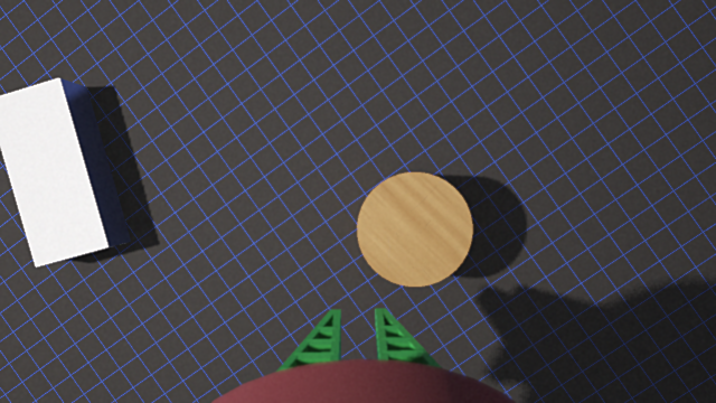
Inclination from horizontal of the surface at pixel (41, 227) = 0°
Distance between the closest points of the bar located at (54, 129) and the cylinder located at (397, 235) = 10.1 cm
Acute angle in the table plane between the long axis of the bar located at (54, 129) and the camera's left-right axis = 75°
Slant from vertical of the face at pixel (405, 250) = 90°
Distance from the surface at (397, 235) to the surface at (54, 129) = 14.3 cm
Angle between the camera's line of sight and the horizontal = 86°
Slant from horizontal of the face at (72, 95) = 90°
